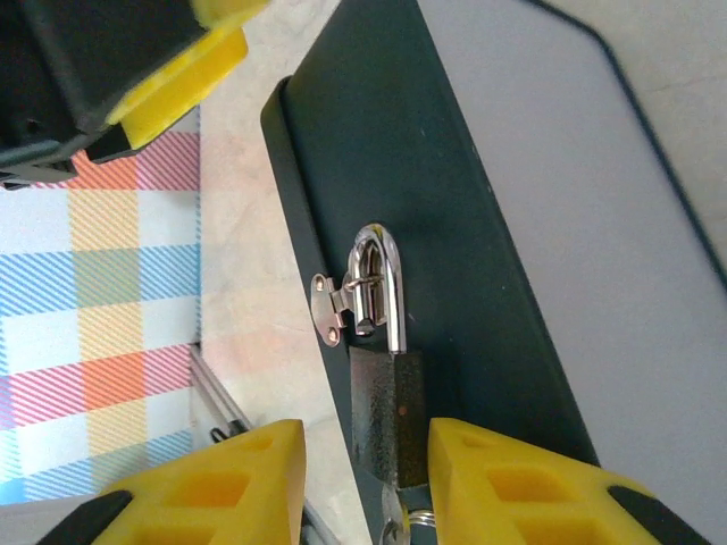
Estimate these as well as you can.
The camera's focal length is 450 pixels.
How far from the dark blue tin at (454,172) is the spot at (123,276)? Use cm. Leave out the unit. 69.1
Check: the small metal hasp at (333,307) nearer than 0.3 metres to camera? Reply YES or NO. YES
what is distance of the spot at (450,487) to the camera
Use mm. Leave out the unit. 72
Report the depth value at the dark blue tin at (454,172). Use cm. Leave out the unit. 9.7
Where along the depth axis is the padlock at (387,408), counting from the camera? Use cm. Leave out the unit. 9.5
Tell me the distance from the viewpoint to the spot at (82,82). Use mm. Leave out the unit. 97
